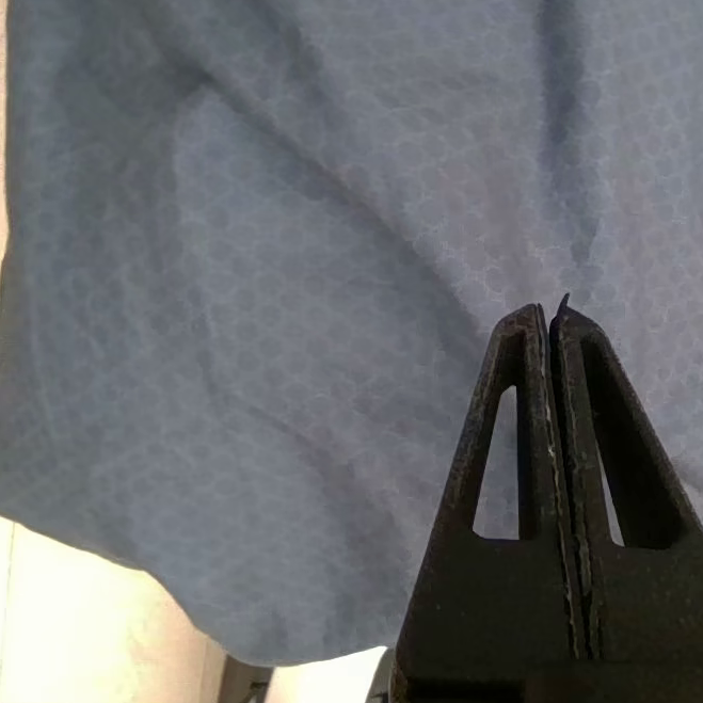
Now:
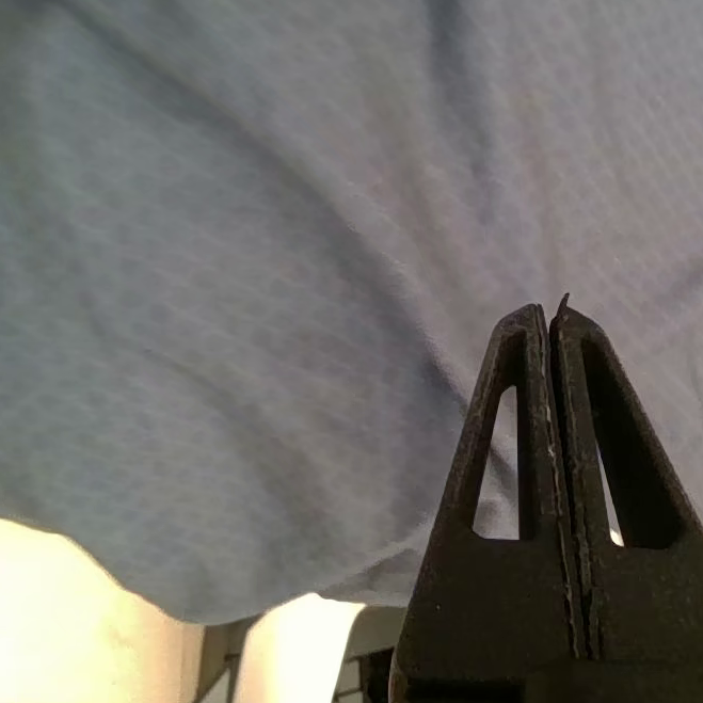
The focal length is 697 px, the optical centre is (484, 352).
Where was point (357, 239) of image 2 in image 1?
[466, 317]
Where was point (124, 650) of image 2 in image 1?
[146, 666]
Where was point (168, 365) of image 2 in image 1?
[271, 423]
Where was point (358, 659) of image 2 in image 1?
[381, 695]
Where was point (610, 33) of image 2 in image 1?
out of view
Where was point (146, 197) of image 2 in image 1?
[270, 267]
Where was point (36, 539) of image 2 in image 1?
[72, 549]
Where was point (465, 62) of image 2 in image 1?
[576, 152]
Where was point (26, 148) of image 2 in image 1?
[164, 215]
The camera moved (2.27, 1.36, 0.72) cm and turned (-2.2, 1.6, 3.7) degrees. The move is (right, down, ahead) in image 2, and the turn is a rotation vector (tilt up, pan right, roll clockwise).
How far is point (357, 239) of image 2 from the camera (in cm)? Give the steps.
Same point in image 1: (466, 317)
Lens distortion: small
With the camera's turn undone = (466, 317) rotated by (2.2, -1.6, -3.7) degrees = (443, 292)
Shift in x = 443 - 357 = 86 px
Pixels from centre = 443 - 484 = -41 px
Depth = (focal length * move right - pixels from centre * move ahead) / shift = (697 * 2.27 - (-41) * 0.72) / 86 = (1582.19 - (-29.52)) / 86 = 1611.71 / 86 = 18.7 cm
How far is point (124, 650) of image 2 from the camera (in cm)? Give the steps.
Same point in image 1: (146, 666)
Lens distortion: small
With the camera's turn undone = (146, 666) rotated by (2.2, -1.6, -3.7) degrees = (148, 660)
Shift in x = 148 - 124 = 24 px
Pixels from centre = 148 - 484 = -336 px
Depth = (focal length * move right - pixels from centre * move ahead) / shift = (697 * 2.27 - (-336) * 0.72) / 24 = (1582.19 - (-241.92)) / 24 = 1824.11 / 24 = 76.0 cm
